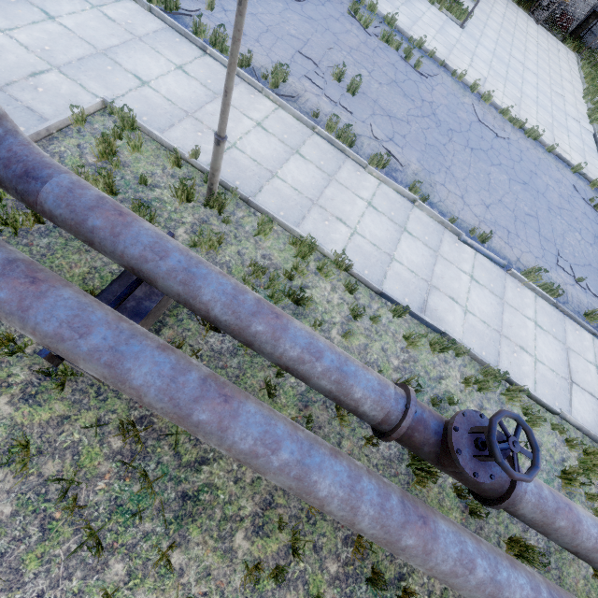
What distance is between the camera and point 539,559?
4.73 metres

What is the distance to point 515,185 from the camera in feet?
32.9

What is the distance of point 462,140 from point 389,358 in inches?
346

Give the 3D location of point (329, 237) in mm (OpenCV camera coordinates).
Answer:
(602, -1213, 5926)

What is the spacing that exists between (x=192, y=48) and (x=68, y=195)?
595 centimetres

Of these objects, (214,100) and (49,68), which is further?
(214,100)

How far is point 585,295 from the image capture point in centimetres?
870

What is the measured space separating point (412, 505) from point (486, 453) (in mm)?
1046

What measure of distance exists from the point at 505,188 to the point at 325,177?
6888mm

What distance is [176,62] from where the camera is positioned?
640cm

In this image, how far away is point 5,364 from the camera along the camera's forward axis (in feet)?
10.9

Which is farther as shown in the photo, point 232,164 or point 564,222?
point 564,222

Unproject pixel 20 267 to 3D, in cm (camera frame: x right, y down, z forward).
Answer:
(-247, -28, 265)

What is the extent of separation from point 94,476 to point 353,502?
2.75 metres

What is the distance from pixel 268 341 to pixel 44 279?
214 cm

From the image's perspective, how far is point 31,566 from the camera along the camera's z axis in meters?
2.80

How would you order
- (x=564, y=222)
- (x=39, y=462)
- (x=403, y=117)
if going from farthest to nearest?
(x=564, y=222) → (x=403, y=117) → (x=39, y=462)

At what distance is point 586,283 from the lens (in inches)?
353

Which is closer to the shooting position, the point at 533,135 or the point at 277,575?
the point at 277,575

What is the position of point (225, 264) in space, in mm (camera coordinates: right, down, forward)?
(-1188, -552, 4844)

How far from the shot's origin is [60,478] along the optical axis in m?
3.06

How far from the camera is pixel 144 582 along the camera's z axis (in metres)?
3.03

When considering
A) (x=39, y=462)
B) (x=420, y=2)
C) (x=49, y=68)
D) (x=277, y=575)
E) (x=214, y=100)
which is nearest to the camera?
(x=39, y=462)
